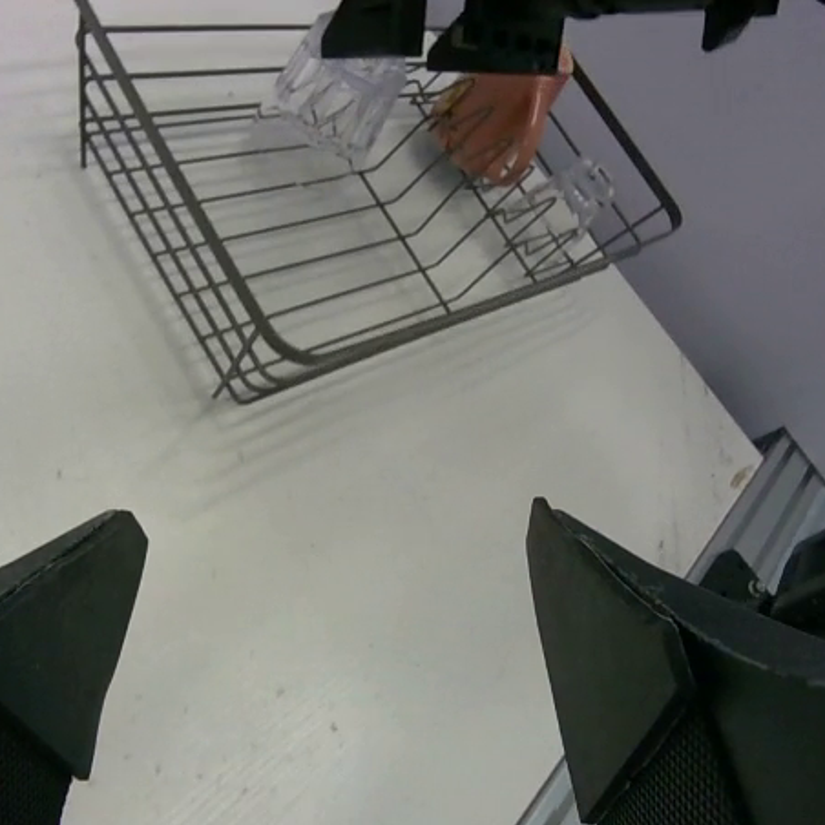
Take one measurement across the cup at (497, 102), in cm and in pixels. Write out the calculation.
Real size ≈ 8.2 cm
Opposite edges: (453, 84), (546, 123)
Apparent size = sqrt((546 - 453)^2 + (123 - 84)^2) = 101 px
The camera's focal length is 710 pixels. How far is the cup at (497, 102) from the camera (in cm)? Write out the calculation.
Depth = focal length * real size / apparent size = 710 * 8.2 / 101 = 57.6 cm
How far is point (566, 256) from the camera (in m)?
0.641
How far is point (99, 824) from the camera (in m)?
0.314
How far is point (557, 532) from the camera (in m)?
0.129
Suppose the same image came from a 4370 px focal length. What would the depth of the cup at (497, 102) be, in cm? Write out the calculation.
Depth = focal length * real size / apparent size = 4370 * 8.2 / 101 = 354.8 cm
